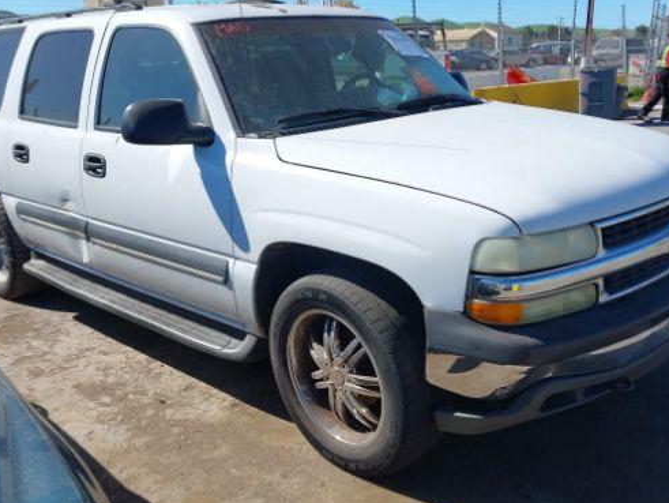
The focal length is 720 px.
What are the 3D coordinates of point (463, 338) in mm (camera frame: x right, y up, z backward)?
(445, -300, -2480)

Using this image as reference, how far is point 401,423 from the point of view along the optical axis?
2.74 m

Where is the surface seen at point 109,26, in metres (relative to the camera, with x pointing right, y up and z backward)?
(-1.24, 1.24, -3.99)

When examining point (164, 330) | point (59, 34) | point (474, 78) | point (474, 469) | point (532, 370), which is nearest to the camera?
point (532, 370)

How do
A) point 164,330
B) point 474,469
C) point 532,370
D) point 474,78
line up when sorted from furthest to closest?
point 474,78
point 164,330
point 474,469
point 532,370

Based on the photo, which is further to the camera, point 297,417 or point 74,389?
point 74,389

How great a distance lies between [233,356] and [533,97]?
1094cm

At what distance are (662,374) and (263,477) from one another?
86.8 inches

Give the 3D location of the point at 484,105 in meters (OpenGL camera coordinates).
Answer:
(0.82, 0.79, -3.94)

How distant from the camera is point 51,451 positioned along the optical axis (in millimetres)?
1878

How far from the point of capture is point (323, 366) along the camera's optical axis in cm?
311

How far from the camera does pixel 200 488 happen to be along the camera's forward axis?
309 centimetres

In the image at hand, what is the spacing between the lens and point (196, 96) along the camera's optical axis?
3.41m

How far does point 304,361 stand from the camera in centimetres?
322

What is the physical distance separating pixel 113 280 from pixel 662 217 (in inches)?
115

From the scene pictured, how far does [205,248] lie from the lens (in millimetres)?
3418

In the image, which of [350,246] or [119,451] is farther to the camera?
[119,451]

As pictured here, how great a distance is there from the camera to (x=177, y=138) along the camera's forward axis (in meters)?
3.17

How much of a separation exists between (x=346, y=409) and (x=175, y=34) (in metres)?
1.98

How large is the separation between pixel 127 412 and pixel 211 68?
180 cm

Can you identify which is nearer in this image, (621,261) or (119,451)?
(621,261)

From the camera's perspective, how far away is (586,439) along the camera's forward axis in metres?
3.30

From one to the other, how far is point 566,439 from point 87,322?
330cm
